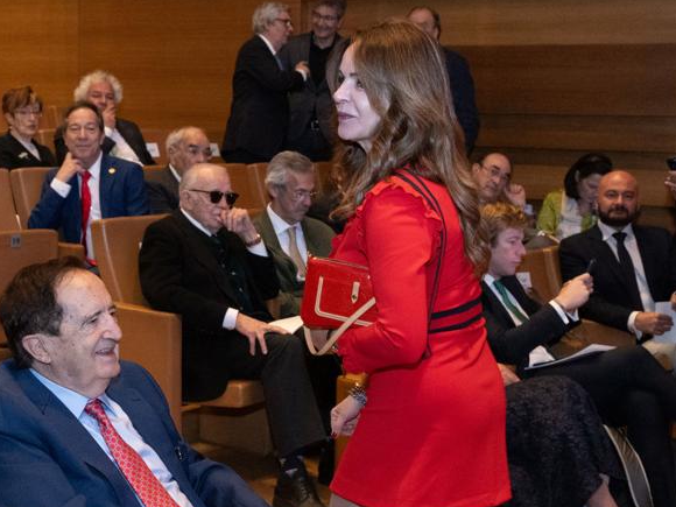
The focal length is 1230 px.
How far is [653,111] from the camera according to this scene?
626cm

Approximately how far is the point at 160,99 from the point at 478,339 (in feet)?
19.8

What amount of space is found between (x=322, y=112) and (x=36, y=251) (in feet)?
6.79

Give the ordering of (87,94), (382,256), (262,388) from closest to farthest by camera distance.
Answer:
(382,256) < (262,388) < (87,94)

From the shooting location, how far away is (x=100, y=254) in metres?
4.04

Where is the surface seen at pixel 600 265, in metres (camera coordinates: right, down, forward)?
(0.94, 0.04, 4.47)

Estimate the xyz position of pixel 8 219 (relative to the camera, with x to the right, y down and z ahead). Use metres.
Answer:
(-1.31, -0.13, 4.84)

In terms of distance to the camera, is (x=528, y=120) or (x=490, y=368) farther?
(x=528, y=120)

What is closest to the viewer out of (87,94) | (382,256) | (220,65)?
(382,256)

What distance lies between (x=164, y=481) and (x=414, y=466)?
0.45m

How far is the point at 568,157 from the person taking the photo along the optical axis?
6569mm

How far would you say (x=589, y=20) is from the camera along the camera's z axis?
6.39 metres

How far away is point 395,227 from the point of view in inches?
83.1

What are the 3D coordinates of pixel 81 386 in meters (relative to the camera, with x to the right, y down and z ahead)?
(-0.45, 0.23, 2.11)

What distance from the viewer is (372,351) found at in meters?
2.11

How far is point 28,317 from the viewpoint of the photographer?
2.10m

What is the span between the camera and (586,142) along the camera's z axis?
6491 millimetres

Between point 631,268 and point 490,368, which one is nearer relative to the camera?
point 490,368

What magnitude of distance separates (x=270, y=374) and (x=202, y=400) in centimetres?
25

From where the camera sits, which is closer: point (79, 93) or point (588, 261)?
point (588, 261)

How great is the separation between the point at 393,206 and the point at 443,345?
28 cm

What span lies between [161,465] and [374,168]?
0.65 m

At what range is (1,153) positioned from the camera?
19.3 feet
